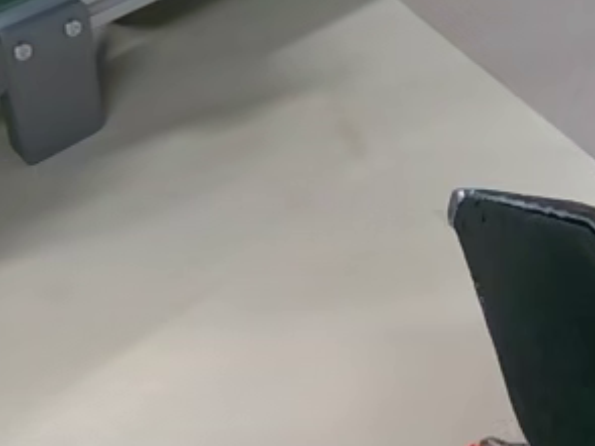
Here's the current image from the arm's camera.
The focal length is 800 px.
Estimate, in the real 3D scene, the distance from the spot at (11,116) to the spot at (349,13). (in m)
0.198 meters

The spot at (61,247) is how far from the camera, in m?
Maybe 0.299 meters.

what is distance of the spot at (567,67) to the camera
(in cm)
Maybe 38.9 centimeters.

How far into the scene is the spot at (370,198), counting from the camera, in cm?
Roughly 32.6 centimeters.

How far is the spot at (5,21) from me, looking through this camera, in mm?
251 millimeters from the camera.

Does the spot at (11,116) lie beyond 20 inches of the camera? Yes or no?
No.

